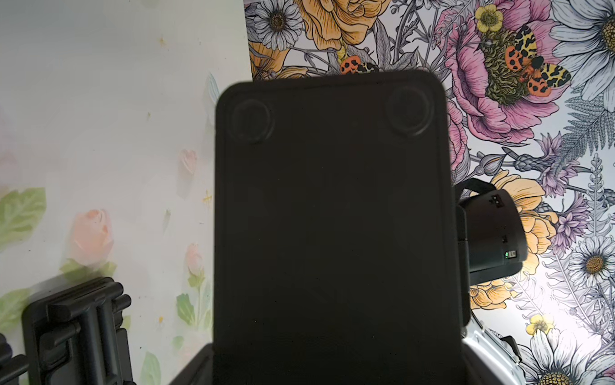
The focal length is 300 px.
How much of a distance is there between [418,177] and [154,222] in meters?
0.370

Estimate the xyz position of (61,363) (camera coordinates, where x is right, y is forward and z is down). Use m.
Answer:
(-0.185, 0.255, 0.122)

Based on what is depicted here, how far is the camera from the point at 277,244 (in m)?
0.080

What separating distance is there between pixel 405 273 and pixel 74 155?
12.52 inches

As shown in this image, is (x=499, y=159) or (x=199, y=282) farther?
(x=499, y=159)

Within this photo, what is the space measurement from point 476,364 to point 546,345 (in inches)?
36.75

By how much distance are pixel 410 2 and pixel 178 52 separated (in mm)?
525

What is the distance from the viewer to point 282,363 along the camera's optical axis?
7.8 cm

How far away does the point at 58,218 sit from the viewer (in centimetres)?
27.5

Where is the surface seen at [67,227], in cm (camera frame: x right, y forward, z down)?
(-20.0, 28.1, 2.8)

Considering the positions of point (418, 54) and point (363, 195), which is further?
point (418, 54)

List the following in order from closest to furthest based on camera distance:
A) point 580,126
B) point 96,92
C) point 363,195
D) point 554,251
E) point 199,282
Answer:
1. point 363,195
2. point 96,92
3. point 199,282
4. point 580,126
5. point 554,251

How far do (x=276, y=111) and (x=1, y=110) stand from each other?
0.867 feet

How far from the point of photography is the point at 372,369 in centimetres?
7.4

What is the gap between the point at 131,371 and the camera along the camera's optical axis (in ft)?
1.021

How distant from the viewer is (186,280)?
1.413ft

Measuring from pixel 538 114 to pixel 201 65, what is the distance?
28.65 inches

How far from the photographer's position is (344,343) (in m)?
0.076

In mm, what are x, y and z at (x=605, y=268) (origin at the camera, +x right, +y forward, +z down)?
(741, 678, 177)

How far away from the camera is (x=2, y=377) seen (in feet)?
0.694

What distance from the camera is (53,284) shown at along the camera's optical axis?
0.878 ft

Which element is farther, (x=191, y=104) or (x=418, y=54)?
(x=418, y=54)

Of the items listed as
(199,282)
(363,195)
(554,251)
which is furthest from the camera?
(554,251)
